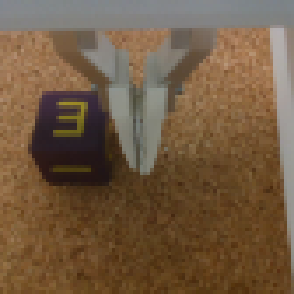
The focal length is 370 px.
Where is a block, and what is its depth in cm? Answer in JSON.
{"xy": [68, 145], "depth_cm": 16.9}
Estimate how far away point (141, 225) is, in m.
0.183
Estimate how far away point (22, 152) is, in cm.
20.7
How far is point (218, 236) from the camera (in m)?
0.179
